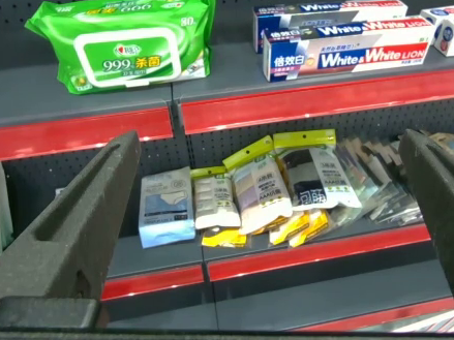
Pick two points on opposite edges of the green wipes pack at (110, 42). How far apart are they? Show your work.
Real size ≈ 18.0 cm
Opposite edges: (53, 49), (210, 32)
Apparent size = √((210 - 53)² + (49 - 32)²) = 158 px
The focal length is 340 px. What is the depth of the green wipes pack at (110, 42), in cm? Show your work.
Depth = focal length × real size / apparent size = 340 × 18.0 / 158 = 38.7 cm
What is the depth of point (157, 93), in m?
0.43
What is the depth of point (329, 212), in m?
0.69
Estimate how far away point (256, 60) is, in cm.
48.4
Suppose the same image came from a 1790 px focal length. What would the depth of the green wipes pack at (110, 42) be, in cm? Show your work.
Depth = focal length × real size / apparent size = 1790 × 18.0 / 158 = 203.9 cm
